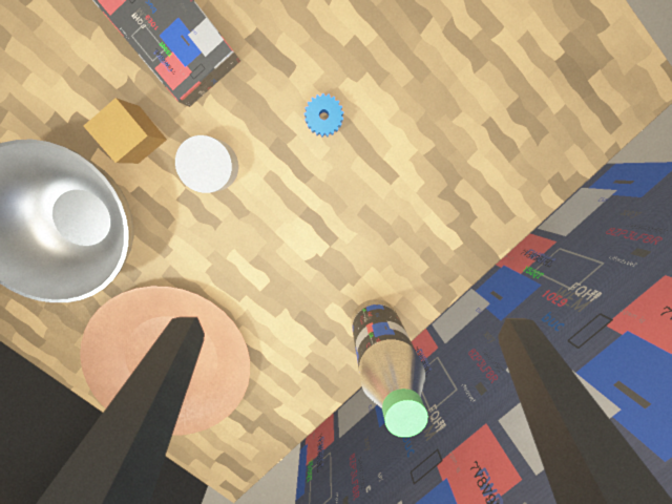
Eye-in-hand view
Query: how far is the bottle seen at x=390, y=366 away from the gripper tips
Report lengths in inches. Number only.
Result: 7.5
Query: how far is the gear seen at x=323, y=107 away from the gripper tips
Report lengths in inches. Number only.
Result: 10.8
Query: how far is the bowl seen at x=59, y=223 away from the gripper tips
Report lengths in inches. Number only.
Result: 15.4
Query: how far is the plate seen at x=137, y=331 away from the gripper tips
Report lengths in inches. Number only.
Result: 14.7
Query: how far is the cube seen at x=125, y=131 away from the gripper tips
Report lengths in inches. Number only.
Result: 12.1
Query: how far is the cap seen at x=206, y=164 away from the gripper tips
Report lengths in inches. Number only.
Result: 10.9
